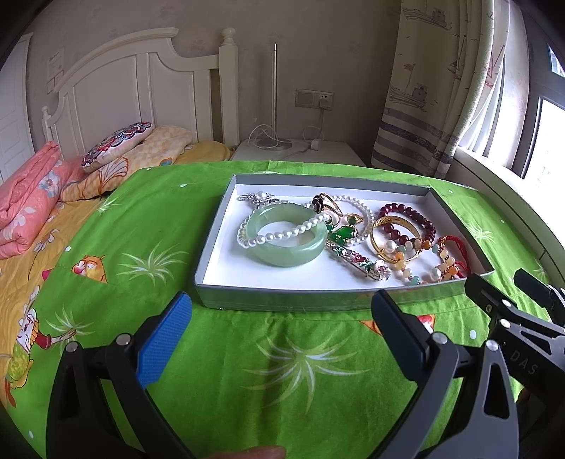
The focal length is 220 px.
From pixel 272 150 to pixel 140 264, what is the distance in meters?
0.747

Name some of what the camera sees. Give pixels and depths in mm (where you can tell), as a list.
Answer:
- tray (317, 300): 145 mm
- yellow patterned pillow (141, 155): 641 mm
- bright green cloth (183, 219): 241 mm
- folded pink quilt (24, 197)
- white headboard (116, 91)
- small embroidered cushion (116, 141): 607 mm

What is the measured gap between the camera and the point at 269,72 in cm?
76.9

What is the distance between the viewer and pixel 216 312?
0.505 ft

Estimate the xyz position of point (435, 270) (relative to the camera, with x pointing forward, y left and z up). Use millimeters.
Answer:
(173, -151, -38)

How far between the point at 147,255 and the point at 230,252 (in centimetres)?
9.1

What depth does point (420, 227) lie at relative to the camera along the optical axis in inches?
9.43

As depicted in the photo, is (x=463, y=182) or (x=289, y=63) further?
(x=289, y=63)

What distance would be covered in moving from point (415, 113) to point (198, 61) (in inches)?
35.44

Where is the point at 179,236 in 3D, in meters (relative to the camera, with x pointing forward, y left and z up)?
(0.218, 0.111, -0.004)

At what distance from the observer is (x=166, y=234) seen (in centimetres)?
21.9

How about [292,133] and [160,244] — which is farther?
[292,133]

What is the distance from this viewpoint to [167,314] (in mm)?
82

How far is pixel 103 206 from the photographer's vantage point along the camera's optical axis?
0.261 metres

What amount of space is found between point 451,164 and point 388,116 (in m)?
0.294

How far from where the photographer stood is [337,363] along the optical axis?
126mm

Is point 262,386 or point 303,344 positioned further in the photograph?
point 303,344

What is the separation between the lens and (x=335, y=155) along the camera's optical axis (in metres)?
0.814
